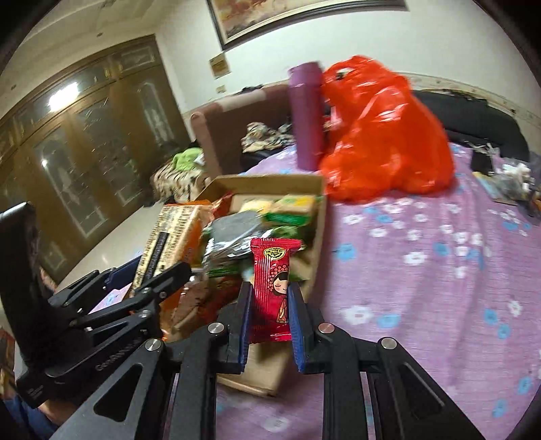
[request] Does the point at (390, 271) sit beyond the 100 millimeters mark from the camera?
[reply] Yes.
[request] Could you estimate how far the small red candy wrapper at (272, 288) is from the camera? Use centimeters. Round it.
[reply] I'd estimate 12 centimeters.
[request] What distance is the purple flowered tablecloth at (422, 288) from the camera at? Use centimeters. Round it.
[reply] 17 centimeters or so.
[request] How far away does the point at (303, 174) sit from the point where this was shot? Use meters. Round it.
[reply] Its depth is about 0.32 meters.
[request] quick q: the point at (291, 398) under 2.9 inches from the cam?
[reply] No.
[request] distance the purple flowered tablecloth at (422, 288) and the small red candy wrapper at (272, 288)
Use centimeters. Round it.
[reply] About 17 centimeters.
